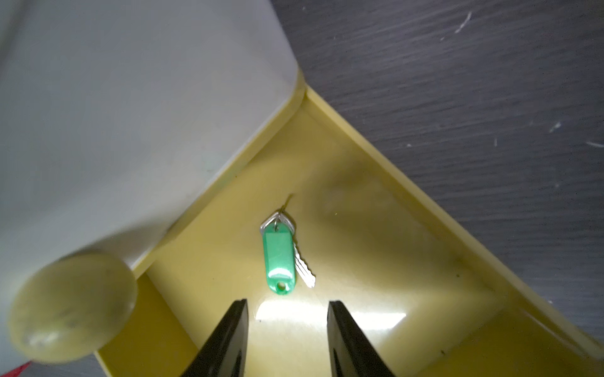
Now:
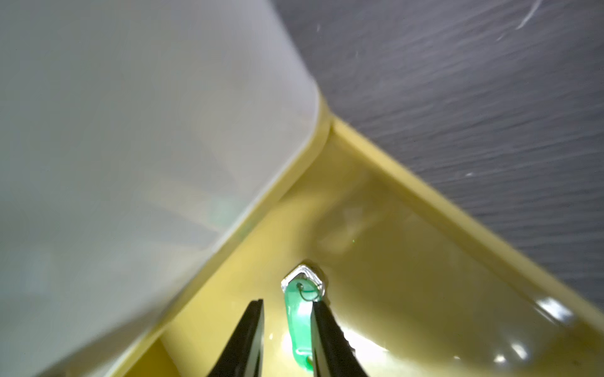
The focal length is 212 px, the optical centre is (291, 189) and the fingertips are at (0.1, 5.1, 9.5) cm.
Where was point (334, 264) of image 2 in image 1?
[304, 212]
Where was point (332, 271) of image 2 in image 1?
[302, 218]
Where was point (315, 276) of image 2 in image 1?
[288, 221]
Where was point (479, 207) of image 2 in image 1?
[412, 170]
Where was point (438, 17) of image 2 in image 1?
[400, 14]
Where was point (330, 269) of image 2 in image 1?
[299, 216]
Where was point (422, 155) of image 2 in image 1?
[377, 128]
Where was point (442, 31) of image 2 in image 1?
[401, 27]
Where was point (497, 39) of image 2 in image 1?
[440, 39]
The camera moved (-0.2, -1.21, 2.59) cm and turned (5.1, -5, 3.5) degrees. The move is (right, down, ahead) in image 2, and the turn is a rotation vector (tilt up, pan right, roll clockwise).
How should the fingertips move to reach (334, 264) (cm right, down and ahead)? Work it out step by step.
Same point in image 1: (304, 212)
Lens distortion: small, but non-square pixels can throw off triangulation
Estimated depth ≈ 12.2 cm
Right of the camera ≈ 2.5 cm
Down from the camera ≈ 4.0 cm
Offset = (right, down, depth) - fingertips = (2.5, 4.0, 12.2) - (0.1, 5.1, 9.5) = (2.4, -1.1, 2.7) cm
Between the fingers? no
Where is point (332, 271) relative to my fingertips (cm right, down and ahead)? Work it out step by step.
Same point in image 1: (302, 218)
Lens distortion: small
Without the rotation = (302, 218) rotated by (-5.1, 5, -3.5) degrees = (323, 237)
Shift in y = 237 - 271 = -34 px
Pixels from centre = 237 - 189 = 48 px
Depth = (focal length · move down - pixels from centre · move ahead) / shift = (212 · (-1.21) - 48 · 2.59) / (-34) = (-256.52 - 124.32) / (-34) = -380.84 / (-34) = 11.2 cm
Right of the camera ≈ 2.2 cm
Down from the camera ≈ 4.0 cm
Offset = (right, down, depth) - fingertips = (2.2, 4.0, 11.2) - (0.1, 5.1, 9.5) = (2.1, -1.1, 1.7) cm
Between the fingers? no
